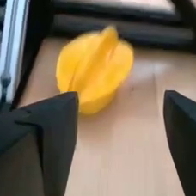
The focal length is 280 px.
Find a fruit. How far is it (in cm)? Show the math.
Position in the image: (93, 69)
Edges: (70, 41), (116, 91)
Apparent size = √((116 − 70)² + (91 − 41)²) = 68 px
Actual size ≈ 7.1 cm
Depth = focal length × actual size ÷ apparent size = 280 × 7.1 ÷ 68 = 29.2 cm
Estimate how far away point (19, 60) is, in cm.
30.0
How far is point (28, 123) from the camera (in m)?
0.066
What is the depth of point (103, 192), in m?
0.229
